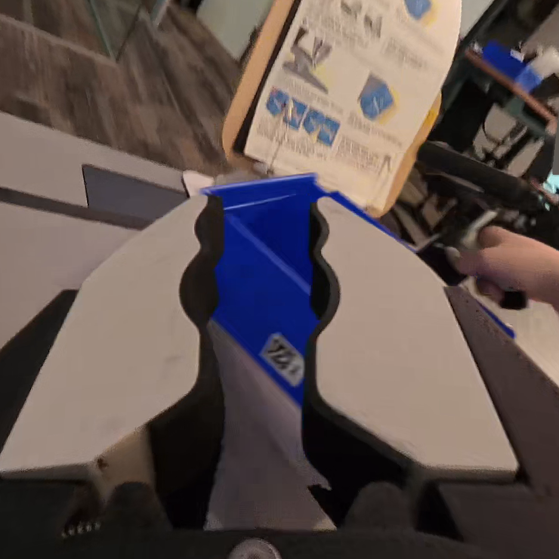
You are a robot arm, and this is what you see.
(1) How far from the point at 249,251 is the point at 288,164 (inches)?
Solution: About 11.4 in.
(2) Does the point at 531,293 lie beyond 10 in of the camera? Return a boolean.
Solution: True
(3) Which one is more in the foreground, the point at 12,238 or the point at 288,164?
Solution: The point at 12,238.
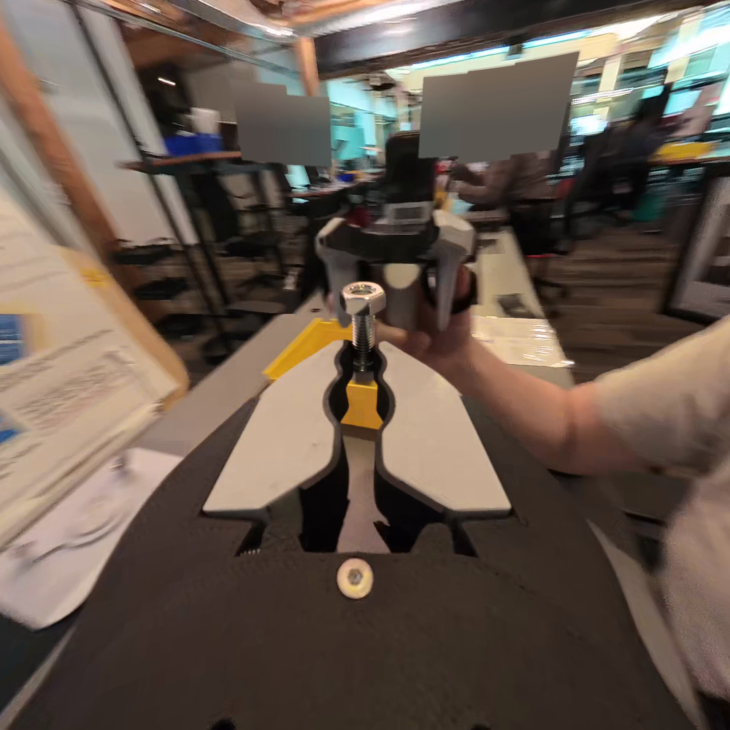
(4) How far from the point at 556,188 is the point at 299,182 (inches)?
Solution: About 168.3 in.
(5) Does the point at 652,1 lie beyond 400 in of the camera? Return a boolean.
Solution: False
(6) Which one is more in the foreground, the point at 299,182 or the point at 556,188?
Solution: The point at 556,188.
